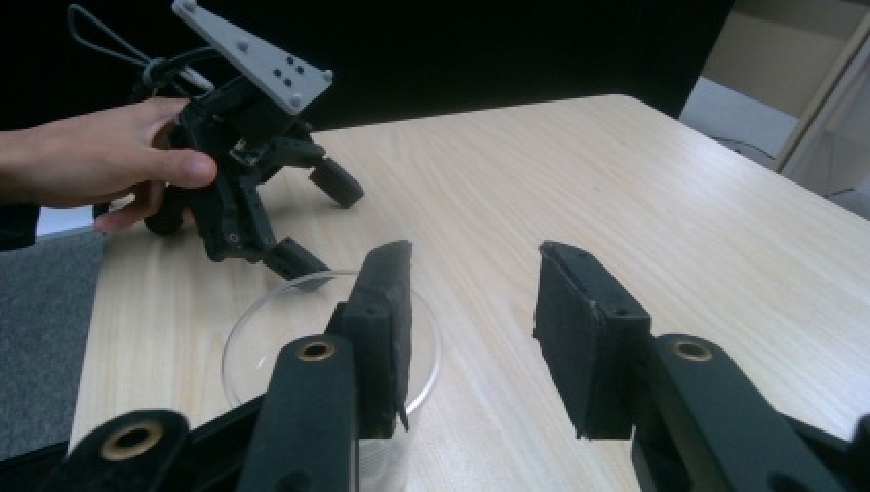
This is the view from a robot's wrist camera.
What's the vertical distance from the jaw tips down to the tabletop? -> The drop is 138 millimeters.
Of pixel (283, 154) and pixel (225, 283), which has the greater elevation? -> It's pixel (283, 154).
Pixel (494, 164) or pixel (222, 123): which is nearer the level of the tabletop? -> Pixel (494, 164) is lower.
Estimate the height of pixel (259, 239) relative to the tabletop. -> Its height is 48 millimeters.
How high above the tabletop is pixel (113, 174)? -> Its height is 74 millimeters.
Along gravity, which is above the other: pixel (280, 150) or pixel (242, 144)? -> It's pixel (242, 144).
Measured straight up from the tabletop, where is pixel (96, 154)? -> It's 84 millimeters up.
